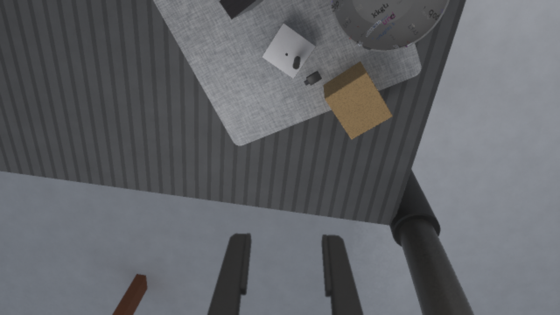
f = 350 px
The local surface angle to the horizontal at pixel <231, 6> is 0°.
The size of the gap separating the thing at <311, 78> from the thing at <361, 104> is 1 cm.
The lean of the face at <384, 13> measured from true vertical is 90°.
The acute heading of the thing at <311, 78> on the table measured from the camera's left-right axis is 33°.
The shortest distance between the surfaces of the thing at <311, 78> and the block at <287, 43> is 2 cm.
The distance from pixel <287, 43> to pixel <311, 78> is 7 cm.
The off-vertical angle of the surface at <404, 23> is 47°.
